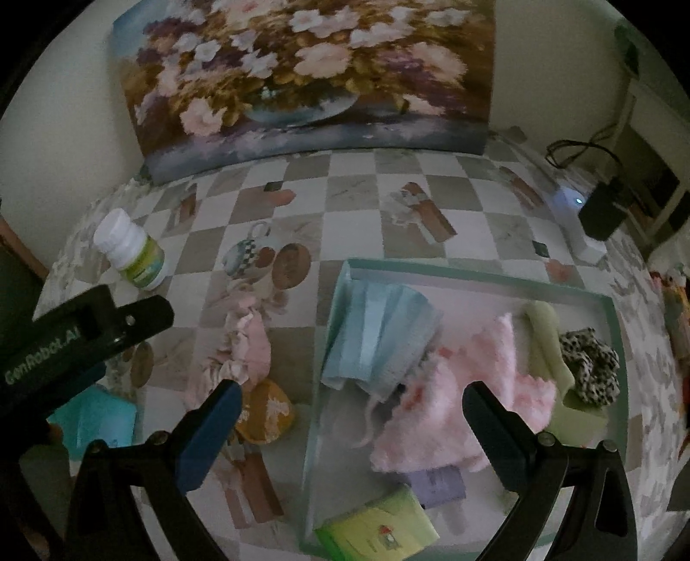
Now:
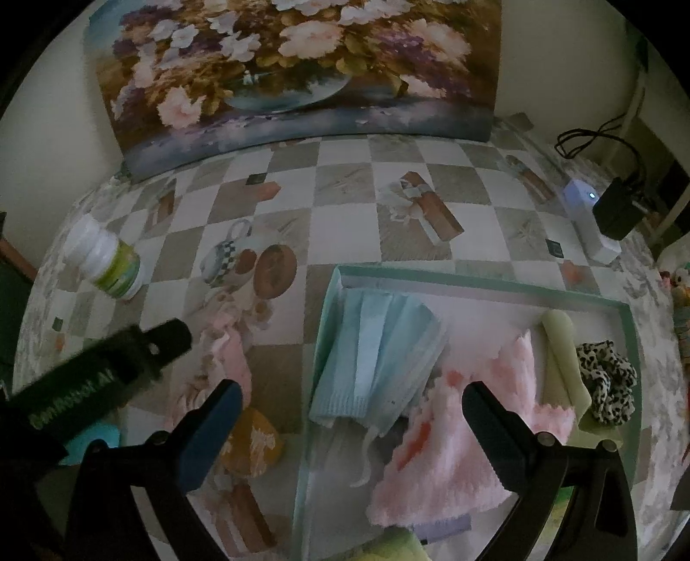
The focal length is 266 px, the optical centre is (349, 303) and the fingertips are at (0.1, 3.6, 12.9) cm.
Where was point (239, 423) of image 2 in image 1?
[256, 395]
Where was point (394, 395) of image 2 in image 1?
[393, 367]
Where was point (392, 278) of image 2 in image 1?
[393, 271]
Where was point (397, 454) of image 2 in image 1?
[396, 412]
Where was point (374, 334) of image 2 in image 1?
[376, 316]
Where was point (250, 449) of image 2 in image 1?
[266, 416]
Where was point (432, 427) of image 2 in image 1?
[425, 387]
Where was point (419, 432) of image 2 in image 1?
[414, 394]
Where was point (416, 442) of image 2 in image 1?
[412, 401]
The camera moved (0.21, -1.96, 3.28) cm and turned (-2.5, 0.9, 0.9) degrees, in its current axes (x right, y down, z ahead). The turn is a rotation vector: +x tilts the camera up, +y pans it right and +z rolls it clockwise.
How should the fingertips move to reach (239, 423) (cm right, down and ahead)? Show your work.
Match in image 1: (256, 395)
Lens distortion: too large to triangulate
Depth ≈ 15.8 cm
Right of the camera ≈ -7.6 cm
Down from the camera ≈ 8.3 cm
Offset = (right, down, depth) - fingertips = (-7.6, 8.3, 15.8) - (0.1, 3.6, 12.9) = (-7.7, 4.7, 2.9) cm
Between the fingers? no
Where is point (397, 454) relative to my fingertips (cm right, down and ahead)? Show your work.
Match in image 1: (396, 412)
Lens distortion: too large to triangulate
Depth ≈ 12.2 cm
Right of the camera ≈ 2.5 cm
Down from the camera ≈ 7.9 cm
Offset = (right, down, depth) - fingertips = (2.5, 7.9, 12.2) - (0.1, 3.6, 12.9) = (2.4, 4.3, -0.7) cm
Between the fingers? no
